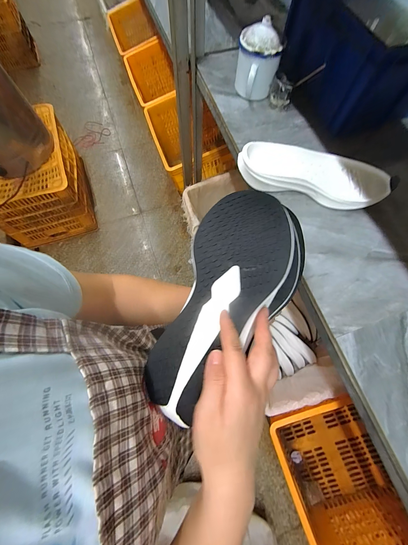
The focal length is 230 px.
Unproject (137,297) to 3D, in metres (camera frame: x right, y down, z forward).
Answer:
(-0.101, 0.038, 0.343)

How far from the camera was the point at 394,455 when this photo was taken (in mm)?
333

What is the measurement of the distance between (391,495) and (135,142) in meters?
2.48

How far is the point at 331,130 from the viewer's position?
538 millimetres

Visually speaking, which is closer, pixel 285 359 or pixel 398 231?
pixel 398 231

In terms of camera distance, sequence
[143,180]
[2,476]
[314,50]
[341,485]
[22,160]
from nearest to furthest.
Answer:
[2,476], [314,50], [341,485], [22,160], [143,180]

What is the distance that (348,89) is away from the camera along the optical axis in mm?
474

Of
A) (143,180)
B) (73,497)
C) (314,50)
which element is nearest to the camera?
(73,497)

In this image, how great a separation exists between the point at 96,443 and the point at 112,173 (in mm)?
1904

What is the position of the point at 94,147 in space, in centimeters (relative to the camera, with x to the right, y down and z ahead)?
(-88.3, -100.8, 183.3)

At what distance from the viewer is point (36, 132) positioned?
1.16 metres

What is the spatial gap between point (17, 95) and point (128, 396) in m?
1.52

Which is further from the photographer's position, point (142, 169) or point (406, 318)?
point (142, 169)

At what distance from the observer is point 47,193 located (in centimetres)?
114.4

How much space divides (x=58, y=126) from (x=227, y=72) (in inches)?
49.97

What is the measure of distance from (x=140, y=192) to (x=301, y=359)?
1.46 m

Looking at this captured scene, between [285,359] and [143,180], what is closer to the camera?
[285,359]

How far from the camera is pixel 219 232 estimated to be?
275 millimetres

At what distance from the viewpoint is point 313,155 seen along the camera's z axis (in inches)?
19.06

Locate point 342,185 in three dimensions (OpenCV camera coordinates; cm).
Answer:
(29.0, -18.3, 47.7)

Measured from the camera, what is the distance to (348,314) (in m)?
0.40

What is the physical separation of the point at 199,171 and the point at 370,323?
902 millimetres

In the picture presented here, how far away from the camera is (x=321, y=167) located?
485 mm
